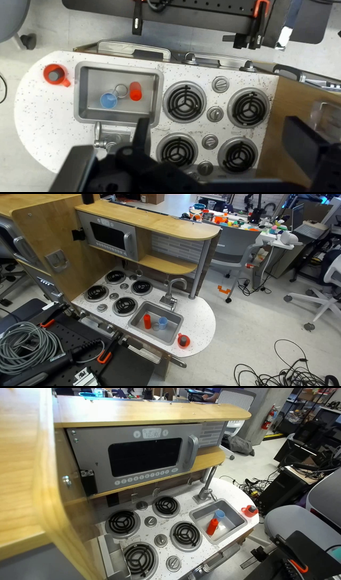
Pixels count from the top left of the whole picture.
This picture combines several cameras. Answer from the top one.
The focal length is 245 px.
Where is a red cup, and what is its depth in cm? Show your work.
Position in the image: (49, 67)
Edge pixels: (55, 85), (59, 64)
Span in pixels = sqrt((59 - 55)^2 + (85 - 64)^2) = 21 px
True span ≈ 5.4 cm
Distance from the camera = focal length * true span / span in pixels = 245 * 5.4 / 21 = 63.0 cm
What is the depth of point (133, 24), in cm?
48.7
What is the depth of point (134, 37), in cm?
120.8
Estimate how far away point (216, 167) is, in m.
0.810
